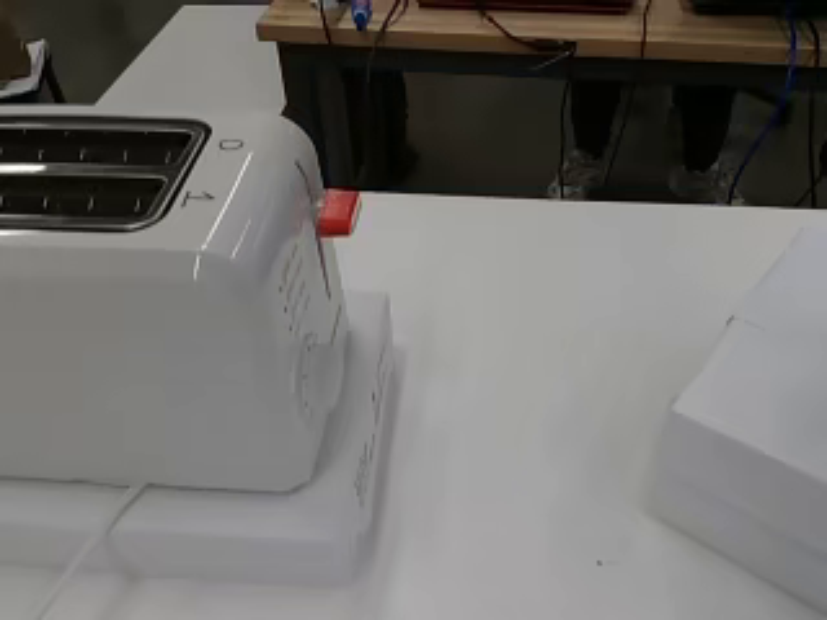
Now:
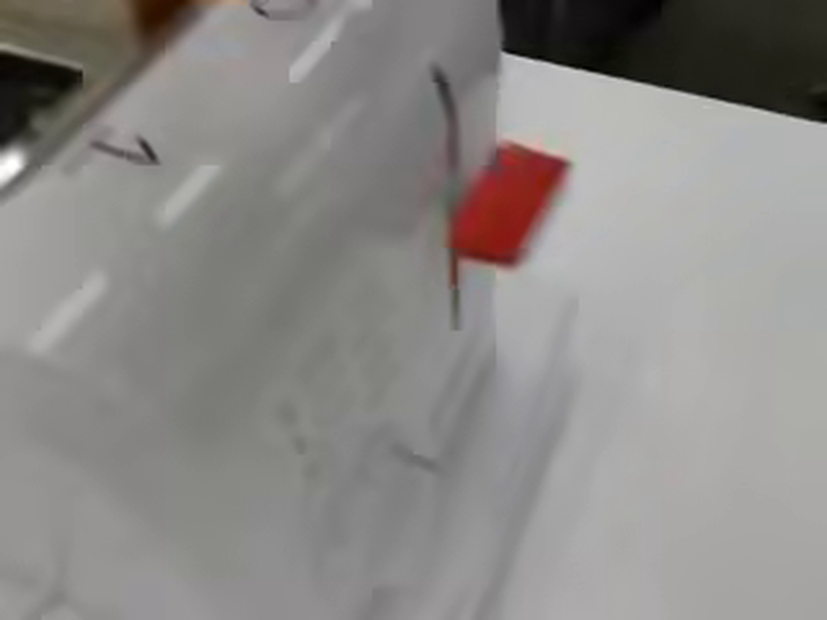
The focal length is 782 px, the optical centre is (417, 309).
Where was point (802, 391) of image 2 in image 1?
[531, 337]
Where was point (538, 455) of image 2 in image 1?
[397, 399]
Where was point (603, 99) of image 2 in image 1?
[392, 211]
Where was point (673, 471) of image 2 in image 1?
[471, 389]
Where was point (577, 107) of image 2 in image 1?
[378, 217]
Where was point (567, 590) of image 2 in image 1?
[426, 456]
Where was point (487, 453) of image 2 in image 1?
[367, 384]
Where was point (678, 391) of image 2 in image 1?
[466, 351]
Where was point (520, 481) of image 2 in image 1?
[390, 413]
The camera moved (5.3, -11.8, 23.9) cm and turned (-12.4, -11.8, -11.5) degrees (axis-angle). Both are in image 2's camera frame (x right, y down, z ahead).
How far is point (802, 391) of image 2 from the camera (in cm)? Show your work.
Same point in image 1: (531, 337)
Lens distortion: small
With the camera's turn undone = (531, 337) rotated by (12.4, 11.8, 11.5) degrees = (714, 205)
Shift in y = 205 - 391 = -186 px
Pixels from centre = 205 - 309 = -104 px
Depth = (focal length × move down - pixels from centre × move ahead) / shift = (782 × (-11.8) - (-104) × 23.9) / (-186) = (-9227.6 - (-2485.6)) / (-186) = -6742 / (-186) = 36.2 cm
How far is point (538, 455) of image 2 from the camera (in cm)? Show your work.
Same point in image 1: (397, 399)
Lens distortion: small
With the camera's turn undone = (397, 399) rotated by (12.4, 11.8, 11.5) degrees = (558, 240)
Shift in y = 240 - 455 = -215 px
Pixels from centre = 240 - 309 = -69 px
Depth = (focal length × move down - pixels from centre × move ahead) / shift = (782 × (-11.8) - (-69) × 23.9) / (-215) = (-9227.6 - (-1649.1)) / (-215) = -7578.5 / (-215) = 35.2 cm
